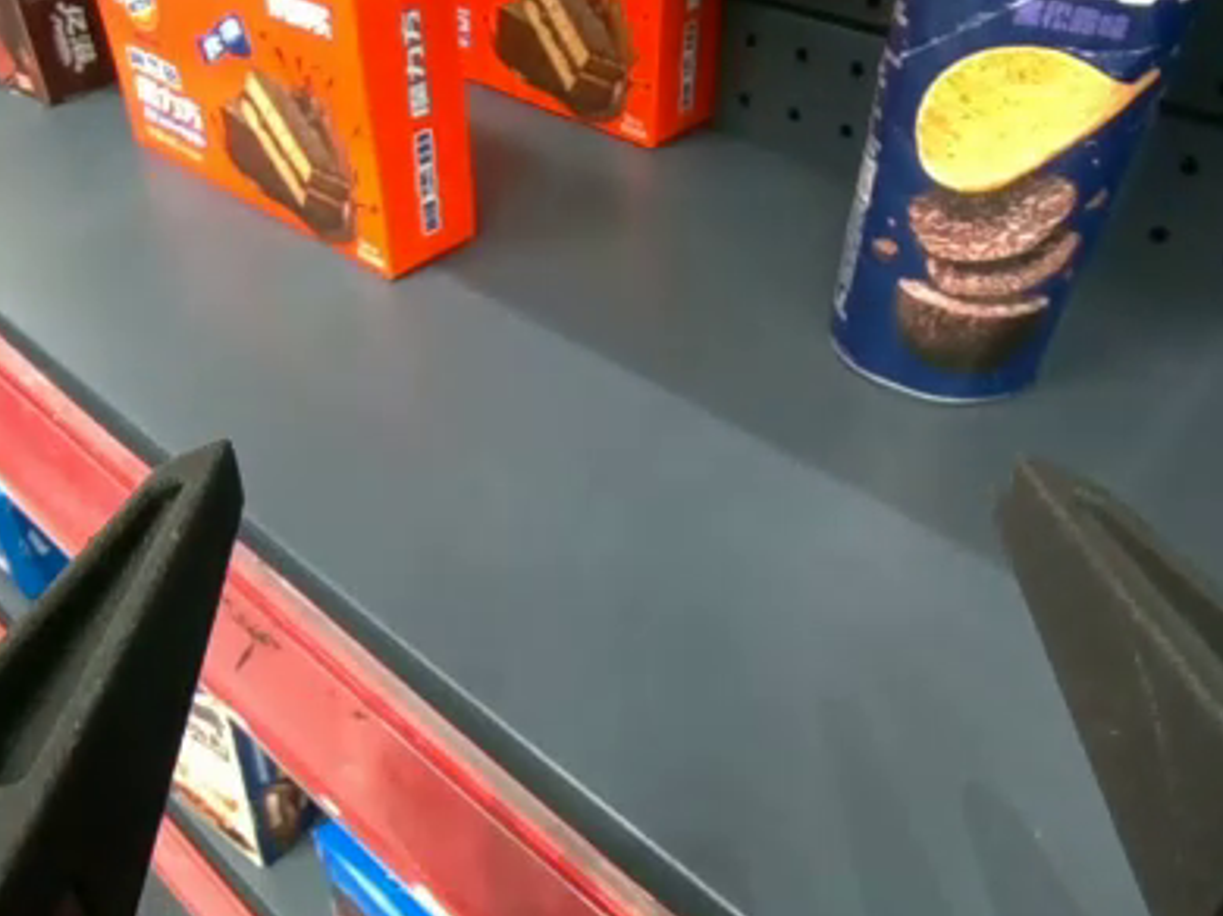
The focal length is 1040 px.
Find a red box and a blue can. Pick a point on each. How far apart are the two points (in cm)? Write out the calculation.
Red box: at (283, 42), depth ≈ 35.8 cm
Blue can: at (1036, 36), depth ≈ 26.6 cm
Offset in the image plane ≈ 22.1 cm
Depth offset = 35.8 - 26.6 = 9.2 cm
Total distance = √(offset in the image plane² + depth offset²) = √(22.1² + 9.2²) = 23.9 cm
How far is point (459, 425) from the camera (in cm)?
33.5
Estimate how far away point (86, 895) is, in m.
0.085
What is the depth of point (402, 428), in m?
0.333
